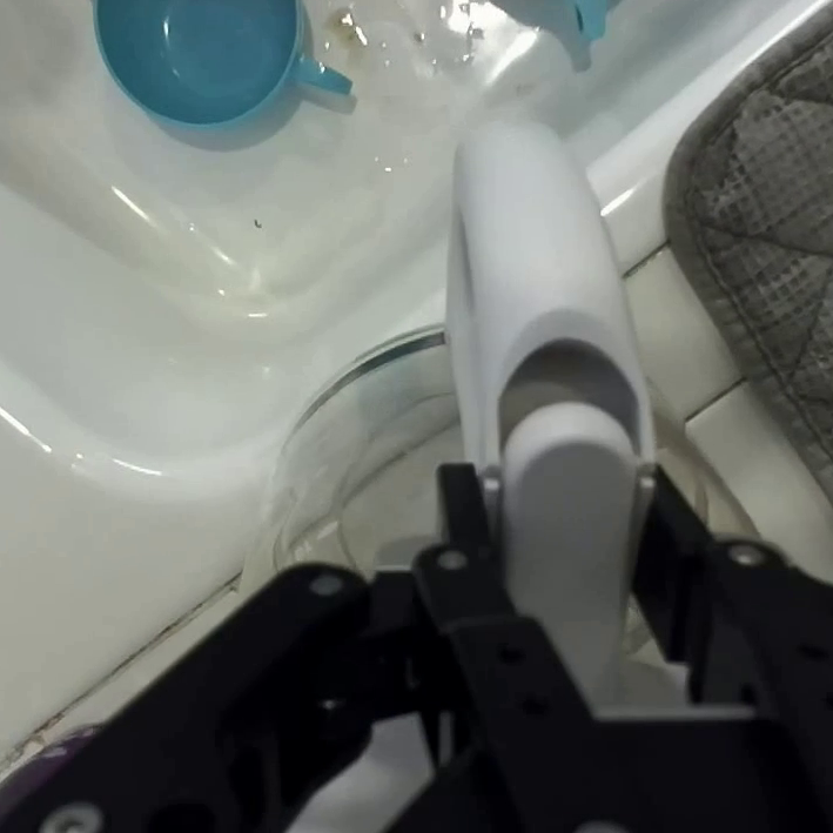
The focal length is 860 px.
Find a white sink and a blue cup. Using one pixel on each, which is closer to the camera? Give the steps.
White sink: at (29, 329), depth ≈ 35.0 cm
Blue cup: at (200, 51), depth ≈ 44.0 cm
Comparison: 35.0 < 44.0
Closer: white sink
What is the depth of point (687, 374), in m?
0.302
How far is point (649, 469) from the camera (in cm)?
15.1
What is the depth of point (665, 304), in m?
0.295
